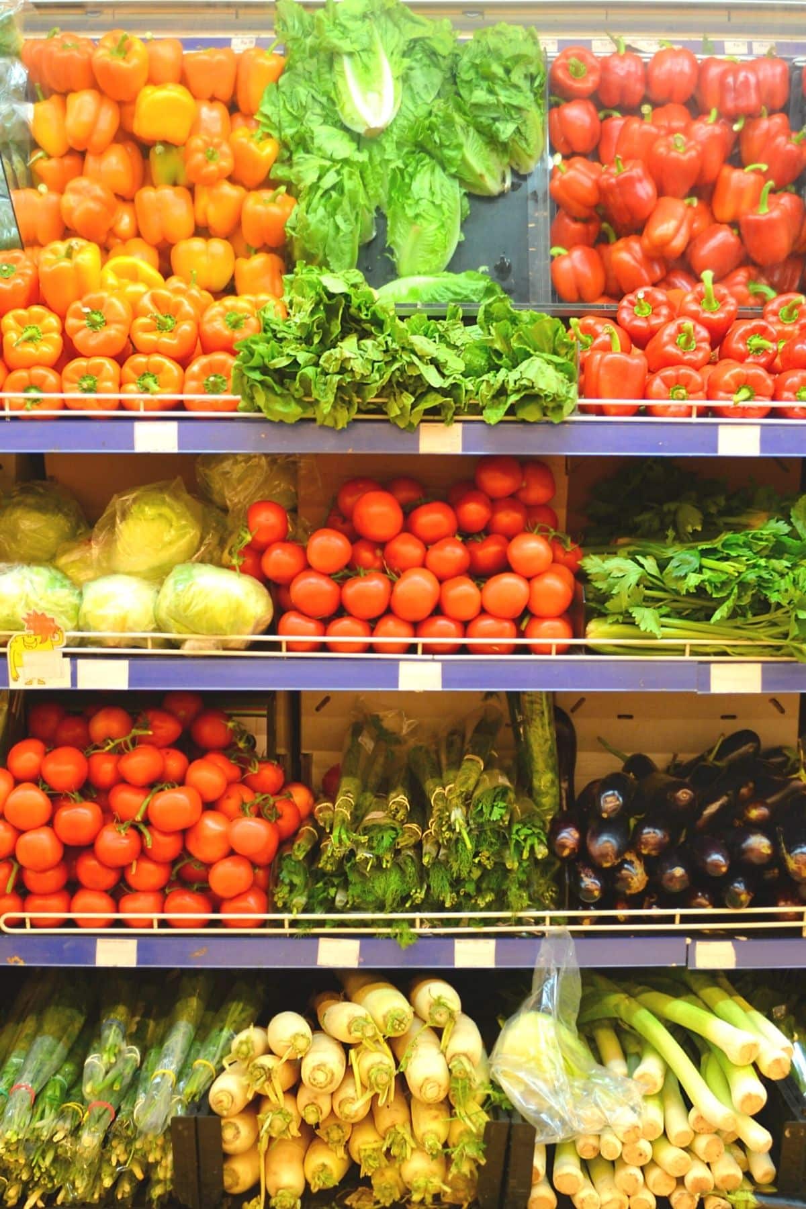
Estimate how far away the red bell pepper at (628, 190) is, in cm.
238.7
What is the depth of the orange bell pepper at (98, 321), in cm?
209.8
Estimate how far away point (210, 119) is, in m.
2.396
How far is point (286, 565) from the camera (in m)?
2.150
